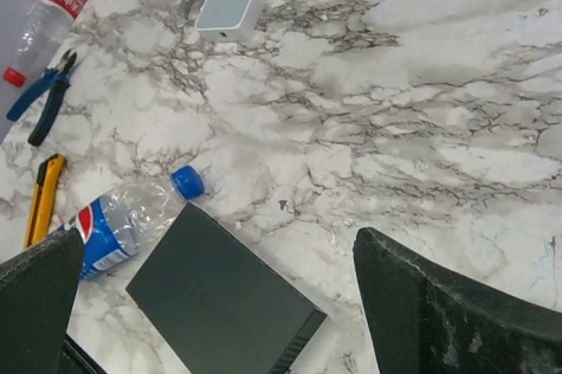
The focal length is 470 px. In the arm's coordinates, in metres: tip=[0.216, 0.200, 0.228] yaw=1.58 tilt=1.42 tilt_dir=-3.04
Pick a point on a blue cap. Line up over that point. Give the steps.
Blue cap: pixel (187, 181)
Where the gripper would land: (394, 345)
Gap right in the picture ≈ -0.155 m
Gap up in the picture ≈ 0.158 m
Picture right, in the arm's axes = (cos(yaw), sin(yaw)) = (cos(1.58), sin(1.58)) = (-0.009, 1.000)
Picture up, in the arm's axes = (-sin(yaw), cos(yaw)) = (-1.000, -0.009)
Move = gap right × picture right + gap up × picture up = -0.155 × (-0.009, 1.000) + 0.158 × (-1.000, -0.009) = (-0.157, -0.156) m
Target = tip + move = (0.216, 0.200) + (-0.157, -0.156) = (0.059, 0.044) m
Distance to move = √((-0.157)² + (-0.156)²) = 0.221 m
Already lined up (within 0.02 m)? 0.221 ≥ 0.02, so no
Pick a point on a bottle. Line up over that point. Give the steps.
Bottle: pixel (131, 214)
Where the gripper would land: (394, 345)
Gap right in the picture ≈ -0.232 m
Gap up in the picture ≈ 0.149 m
Picture right, in the arm's axes = (cos(yaw), sin(yaw)) = (cos(1.58), sin(1.58)) = (-0.009, 1.000)
Picture up, in the arm's axes = (-sin(yaw), cos(yaw)) = (-1.000, -0.009)
Move = gap right × picture right + gap up × picture up = -0.232 × (-0.009, 1.000) + 0.149 × (-1.000, -0.009) = (-0.147, -0.233) m
Target = tip + move = (0.216, 0.200) + (-0.147, -0.233) = (0.069, -0.033) m
Distance to move = √((-0.147)² + (-0.233)²) = 0.275 m
Already lined up (within 0.02 m)? 0.275 ≥ 0.02, so no
